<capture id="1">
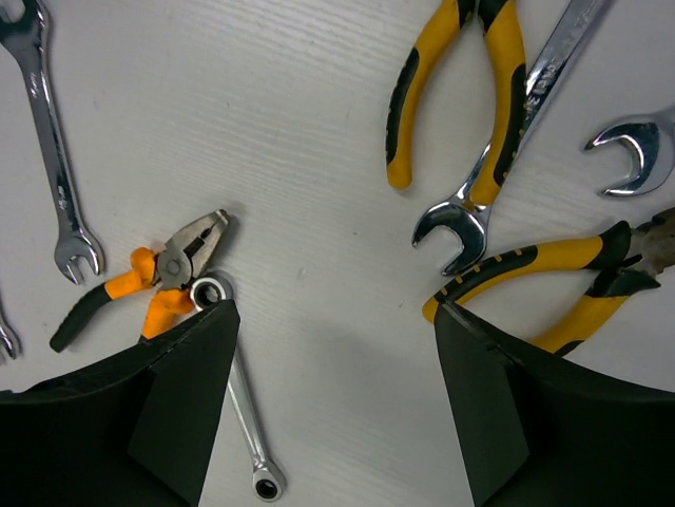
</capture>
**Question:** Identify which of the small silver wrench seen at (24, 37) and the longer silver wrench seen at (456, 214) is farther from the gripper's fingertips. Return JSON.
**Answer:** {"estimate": "small silver wrench"}

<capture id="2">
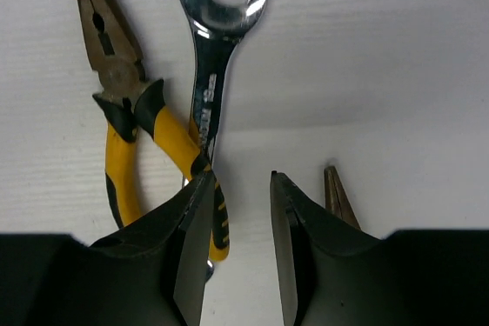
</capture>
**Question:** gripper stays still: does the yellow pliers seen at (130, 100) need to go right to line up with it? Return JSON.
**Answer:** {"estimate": true}

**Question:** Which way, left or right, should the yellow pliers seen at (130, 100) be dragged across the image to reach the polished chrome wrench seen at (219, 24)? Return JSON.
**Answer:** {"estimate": "right"}

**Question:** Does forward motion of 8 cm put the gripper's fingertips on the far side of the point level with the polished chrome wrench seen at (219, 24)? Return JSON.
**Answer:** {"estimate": true}

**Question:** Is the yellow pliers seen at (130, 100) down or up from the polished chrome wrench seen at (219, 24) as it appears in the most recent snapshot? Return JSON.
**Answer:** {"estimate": "down"}

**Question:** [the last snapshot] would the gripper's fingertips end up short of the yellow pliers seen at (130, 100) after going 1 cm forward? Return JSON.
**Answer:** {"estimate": true}

